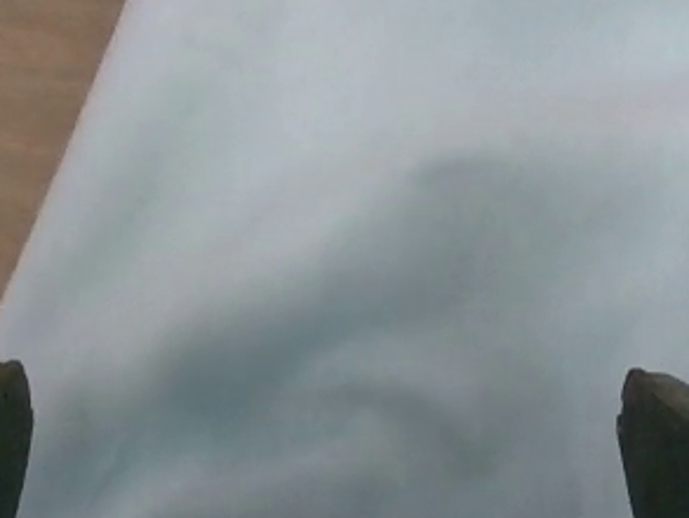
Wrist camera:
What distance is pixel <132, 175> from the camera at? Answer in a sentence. Seen from the camera, pixel <132, 175> lies at a depth of 0.227 metres.
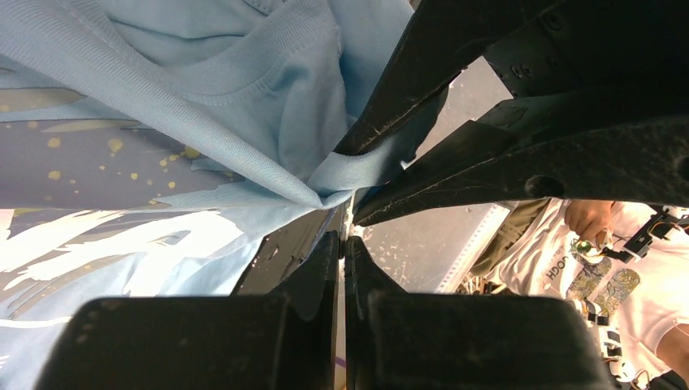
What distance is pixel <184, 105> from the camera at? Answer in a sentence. Seen from the camera, pixel <184, 105> lies at a depth of 0.098 metres.
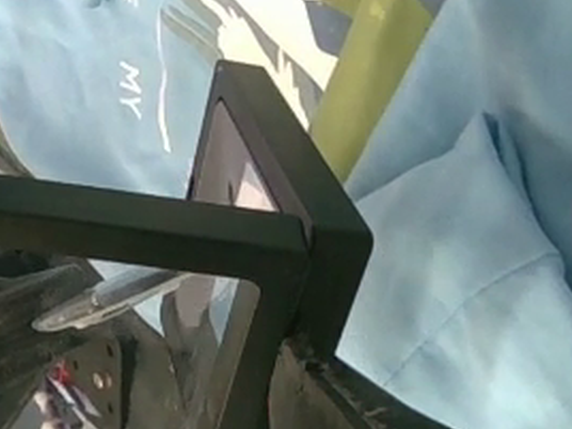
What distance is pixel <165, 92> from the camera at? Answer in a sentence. Seen from the camera, pixel <165, 92> lies at a depth of 0.360 metres.
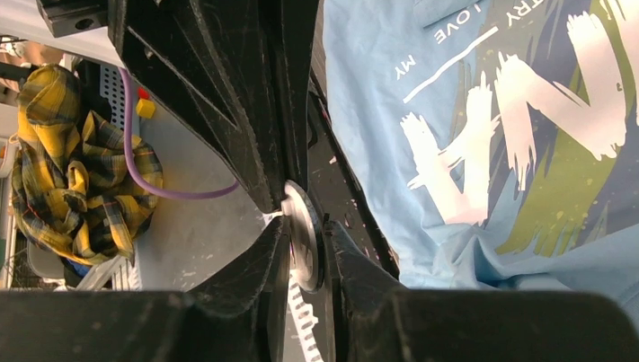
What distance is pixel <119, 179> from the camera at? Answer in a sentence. Seen from the camera, pixel <119, 179> lies at a depth of 0.660 metres.
